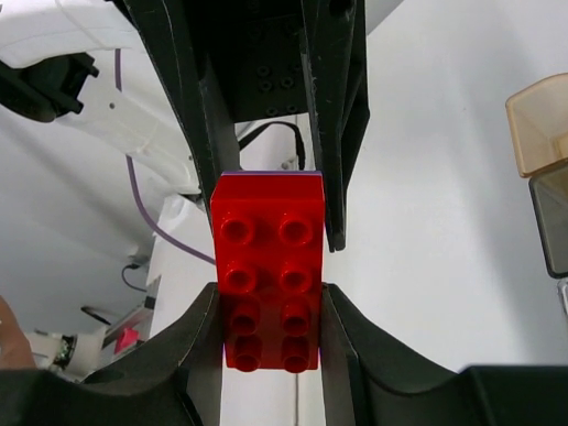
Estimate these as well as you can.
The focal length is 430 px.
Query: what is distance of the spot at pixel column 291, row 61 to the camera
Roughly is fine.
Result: The camera is 19 cm from the spot at pixel column 291, row 61.
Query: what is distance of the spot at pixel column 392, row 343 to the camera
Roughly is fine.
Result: The camera is 9 cm from the spot at pixel column 392, row 343.
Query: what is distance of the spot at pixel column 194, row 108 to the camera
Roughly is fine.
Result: The camera is 15 cm from the spot at pixel column 194, row 108.
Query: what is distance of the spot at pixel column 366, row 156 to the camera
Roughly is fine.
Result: The camera is 59 cm from the spot at pixel column 366, row 156.
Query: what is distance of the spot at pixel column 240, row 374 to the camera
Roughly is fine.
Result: The camera is 62 cm from the spot at pixel column 240, row 374.
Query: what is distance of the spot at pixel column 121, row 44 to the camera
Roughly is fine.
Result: The camera is 33 cm from the spot at pixel column 121, row 44.
